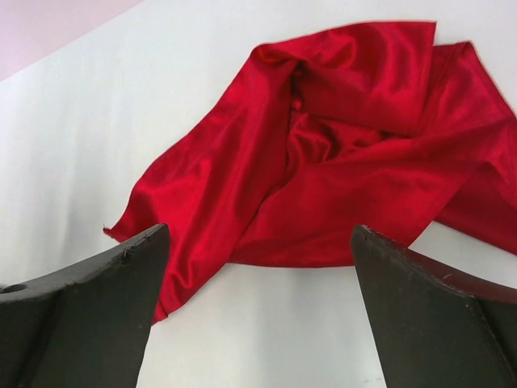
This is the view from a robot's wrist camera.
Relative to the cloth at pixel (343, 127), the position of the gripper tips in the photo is lower.
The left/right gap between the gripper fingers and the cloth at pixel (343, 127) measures 0.071 metres to the right.
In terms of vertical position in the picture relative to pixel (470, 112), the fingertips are further down.
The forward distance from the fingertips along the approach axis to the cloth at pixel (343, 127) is 0.136 metres.
